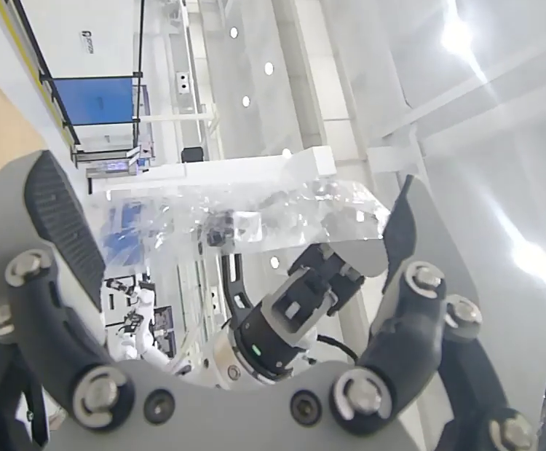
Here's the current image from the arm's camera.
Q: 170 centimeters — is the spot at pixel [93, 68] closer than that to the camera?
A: nope
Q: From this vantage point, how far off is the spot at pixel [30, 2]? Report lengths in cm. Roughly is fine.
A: roughly 234 centimeters
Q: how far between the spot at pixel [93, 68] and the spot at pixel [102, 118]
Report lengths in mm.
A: roughly 1407 millimeters
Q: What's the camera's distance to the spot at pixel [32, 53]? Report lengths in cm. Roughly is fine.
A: roughly 297 centimeters
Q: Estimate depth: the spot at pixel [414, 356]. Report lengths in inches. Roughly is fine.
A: roughly 3 inches
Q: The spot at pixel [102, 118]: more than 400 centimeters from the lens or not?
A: yep
